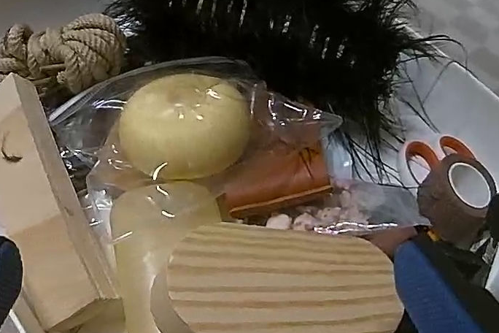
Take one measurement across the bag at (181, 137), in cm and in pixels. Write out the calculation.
Real size ~ 12.7 cm
Opposite edges: (55, 137), (326, 137)
Apparent size = 326 - 55 = 271 px
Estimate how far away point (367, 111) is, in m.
0.242
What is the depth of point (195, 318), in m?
0.120
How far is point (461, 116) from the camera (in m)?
0.259
